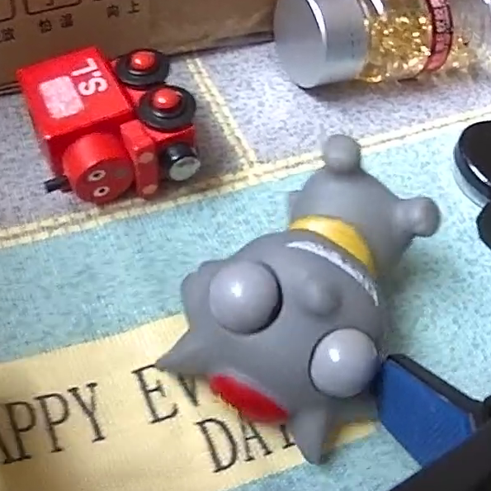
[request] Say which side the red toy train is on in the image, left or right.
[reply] left
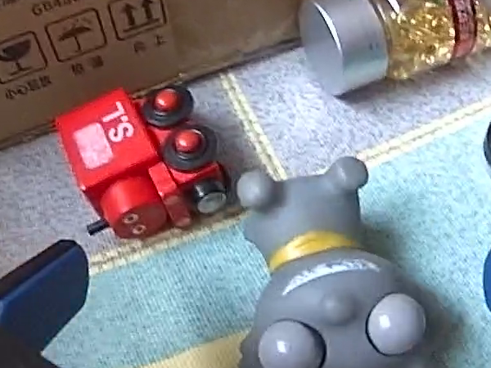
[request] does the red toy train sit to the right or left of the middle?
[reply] left
